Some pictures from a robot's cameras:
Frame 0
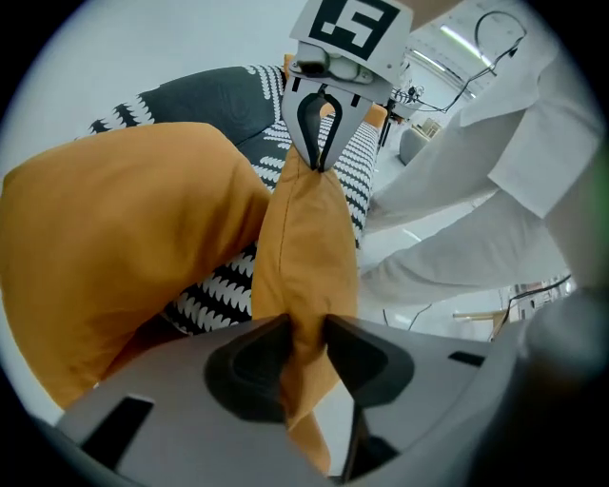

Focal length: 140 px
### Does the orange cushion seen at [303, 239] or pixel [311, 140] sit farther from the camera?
Pixel [311, 140]

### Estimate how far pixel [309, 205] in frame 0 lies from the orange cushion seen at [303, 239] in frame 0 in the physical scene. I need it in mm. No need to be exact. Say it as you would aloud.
Forty-five millimetres

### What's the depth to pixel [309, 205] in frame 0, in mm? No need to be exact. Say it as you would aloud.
One hundred fifty-one millimetres

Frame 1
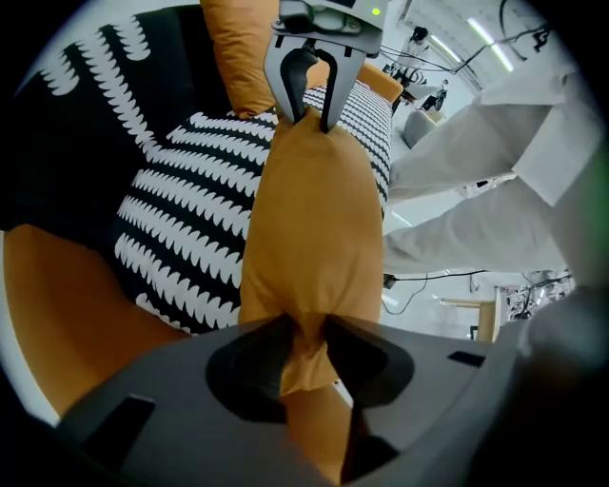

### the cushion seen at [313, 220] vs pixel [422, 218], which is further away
Pixel [422, 218]

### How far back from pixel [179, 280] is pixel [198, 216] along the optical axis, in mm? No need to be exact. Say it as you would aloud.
Thirty millimetres

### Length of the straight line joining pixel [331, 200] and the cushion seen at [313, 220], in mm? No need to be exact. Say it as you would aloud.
Twenty-four millimetres

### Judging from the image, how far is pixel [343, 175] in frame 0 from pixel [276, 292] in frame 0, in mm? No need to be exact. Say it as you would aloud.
Four hundred seventy-nine millimetres

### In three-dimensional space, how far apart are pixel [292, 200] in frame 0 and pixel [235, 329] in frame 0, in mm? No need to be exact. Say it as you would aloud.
One hundred thirty millimetres

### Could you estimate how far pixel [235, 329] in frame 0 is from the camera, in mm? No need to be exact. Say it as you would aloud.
Sixty-six millimetres

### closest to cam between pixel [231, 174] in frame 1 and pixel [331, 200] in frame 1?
Pixel [331, 200] in frame 1

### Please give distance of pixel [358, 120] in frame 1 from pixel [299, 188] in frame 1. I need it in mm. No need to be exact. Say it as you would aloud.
Five hundred twenty millimetres

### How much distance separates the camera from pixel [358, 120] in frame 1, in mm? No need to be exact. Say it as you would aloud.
Three hundred ninety-five millimetres

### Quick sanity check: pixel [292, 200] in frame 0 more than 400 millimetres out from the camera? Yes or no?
No

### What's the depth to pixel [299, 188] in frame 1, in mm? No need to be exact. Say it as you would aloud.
One hundred fourteen millimetres

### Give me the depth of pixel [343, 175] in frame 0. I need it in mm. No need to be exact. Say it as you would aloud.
Four hundred sixty-six millimetres

